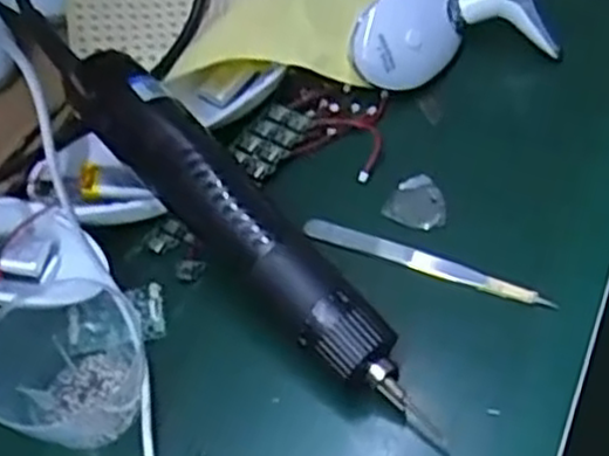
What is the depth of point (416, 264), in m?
0.39
